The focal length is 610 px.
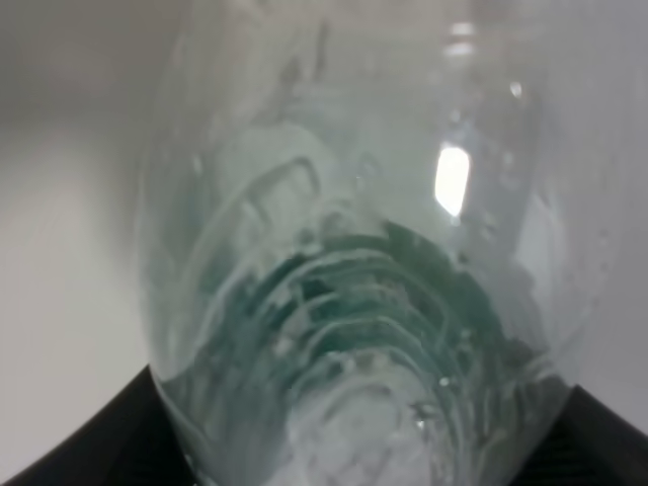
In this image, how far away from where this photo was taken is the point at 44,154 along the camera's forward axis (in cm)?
18.3

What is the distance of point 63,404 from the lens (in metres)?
0.194

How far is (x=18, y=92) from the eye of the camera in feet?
0.577

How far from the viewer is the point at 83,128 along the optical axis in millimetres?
192

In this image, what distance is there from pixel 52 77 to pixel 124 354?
9.2 cm

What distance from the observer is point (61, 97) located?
0.608ft

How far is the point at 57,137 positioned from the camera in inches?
7.31

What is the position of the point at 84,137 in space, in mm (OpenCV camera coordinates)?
(-74, -34, 192)

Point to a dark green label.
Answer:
[334,274]

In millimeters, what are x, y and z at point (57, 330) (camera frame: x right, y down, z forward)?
(-82, 26, 191)

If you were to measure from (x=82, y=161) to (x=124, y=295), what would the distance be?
0.151 feet

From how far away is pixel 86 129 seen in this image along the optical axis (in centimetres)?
19.3

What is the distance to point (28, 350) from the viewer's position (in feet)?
0.608

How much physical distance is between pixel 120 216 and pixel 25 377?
0.188 ft

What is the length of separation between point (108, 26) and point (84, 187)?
0.051 metres
